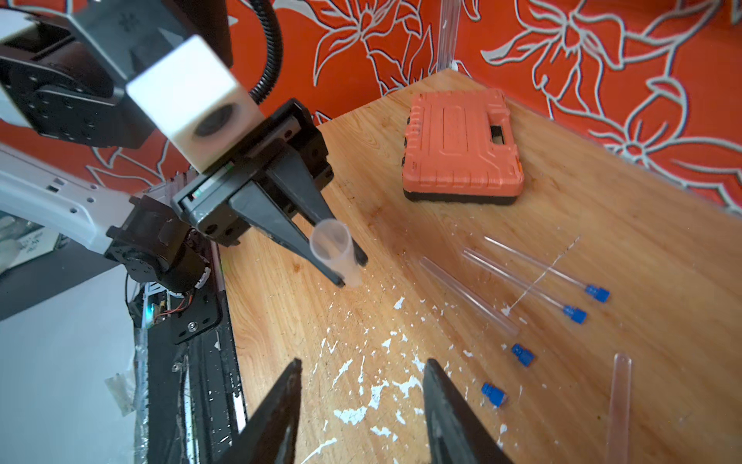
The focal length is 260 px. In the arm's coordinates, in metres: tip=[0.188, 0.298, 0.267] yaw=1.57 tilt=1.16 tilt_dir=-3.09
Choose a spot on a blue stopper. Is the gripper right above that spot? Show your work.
Blue stopper: pixel (596, 292)
Spot straight below the gripper: (392, 431)
Gap right in the picture ≈ 0.271 m
Gap up in the picture ≈ 0.134 m
Picture right, in the arm's axes = (cos(yaw), sin(yaw)) = (cos(1.57), sin(1.57)) = (0.001, 1.000)
Picture up, in the arm's axes = (-sin(yaw), cos(yaw)) = (-1.000, 0.001)
Move = gap right × picture right + gap up × picture up = 0.271 × (0.001, 1.000) + 0.134 × (-1.000, 0.001) = (-0.134, 0.271) m
Goal = tip + move = (0.188, 0.298) + (-0.134, 0.271) = (0.054, 0.569) m
Length of the move = √((-0.134)² + 0.271²) = 0.302 m
Lined up (within 0.02 m)? 0.302 ≥ 0.02, so no
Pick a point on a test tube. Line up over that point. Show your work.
Test tube: pixel (475, 300)
Spot straight below the gripper: (392, 431)
Gap right in the picture ≈ 0.121 m
Gap up in the picture ≈ 0.134 m
Picture right, in the arm's axes = (cos(yaw), sin(yaw)) = (cos(1.57), sin(1.57)) = (0.001, 1.000)
Picture up, in the arm's axes = (-sin(yaw), cos(yaw)) = (-1.000, 0.001)
Move = gap right × picture right + gap up × picture up = 0.121 × (0.001, 1.000) + 0.134 × (-1.000, 0.001) = (-0.134, 0.121) m
Goal = tip + move = (0.188, 0.298) + (-0.134, 0.121) = (0.054, 0.419) m
Length of the move = √((-0.134)² + 0.121²) = 0.181 m
Lined up already (within 0.02 m)? 0.181 ≥ 0.02, so no
